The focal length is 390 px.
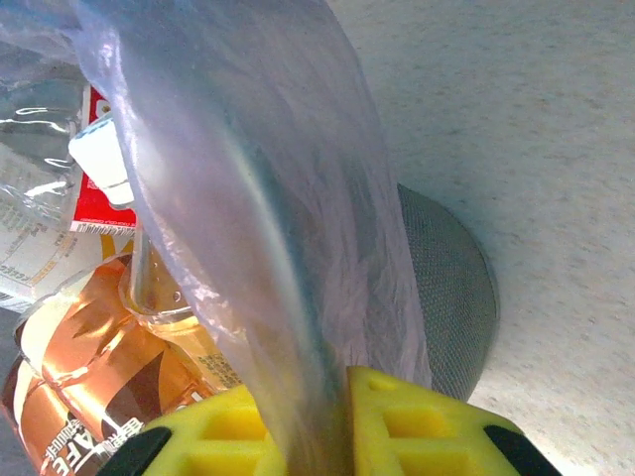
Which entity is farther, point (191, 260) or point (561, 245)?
point (561, 245)

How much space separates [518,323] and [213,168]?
303mm

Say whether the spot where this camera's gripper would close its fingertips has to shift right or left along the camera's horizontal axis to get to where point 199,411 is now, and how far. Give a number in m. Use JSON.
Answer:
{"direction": "left", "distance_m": 0.023}

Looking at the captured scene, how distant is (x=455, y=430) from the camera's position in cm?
6.3

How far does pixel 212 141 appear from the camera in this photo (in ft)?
0.237

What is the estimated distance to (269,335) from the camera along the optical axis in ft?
0.235

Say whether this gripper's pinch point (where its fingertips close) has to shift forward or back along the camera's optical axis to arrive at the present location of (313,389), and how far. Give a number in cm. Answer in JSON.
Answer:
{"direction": "back", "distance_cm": 1.9}

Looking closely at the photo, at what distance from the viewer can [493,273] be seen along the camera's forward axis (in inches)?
12.44

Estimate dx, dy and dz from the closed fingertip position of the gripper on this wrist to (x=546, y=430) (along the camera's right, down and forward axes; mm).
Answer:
(171, 109, 199)

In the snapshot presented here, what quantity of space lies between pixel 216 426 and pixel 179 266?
0.029 metres

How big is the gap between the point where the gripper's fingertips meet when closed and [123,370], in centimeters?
10.2

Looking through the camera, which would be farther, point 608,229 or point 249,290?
point 608,229

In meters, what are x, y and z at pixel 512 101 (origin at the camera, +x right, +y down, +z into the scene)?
(0.156, -0.113, 0.310)

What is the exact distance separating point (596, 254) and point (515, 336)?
85mm

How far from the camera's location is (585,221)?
28.1 centimetres

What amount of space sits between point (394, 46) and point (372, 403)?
0.374 m

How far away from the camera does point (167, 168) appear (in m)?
0.068

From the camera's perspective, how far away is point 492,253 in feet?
1.040

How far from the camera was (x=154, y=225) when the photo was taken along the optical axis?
0.218 feet

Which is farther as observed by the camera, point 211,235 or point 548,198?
point 548,198

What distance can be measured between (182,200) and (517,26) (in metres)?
0.345

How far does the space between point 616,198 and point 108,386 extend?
32.9 cm

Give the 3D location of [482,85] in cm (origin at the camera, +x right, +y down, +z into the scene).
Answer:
(13.7, -13.1, 32.3)

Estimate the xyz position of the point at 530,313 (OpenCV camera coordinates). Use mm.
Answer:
(165, 56, 300)

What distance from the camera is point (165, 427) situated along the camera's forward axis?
0.063 metres
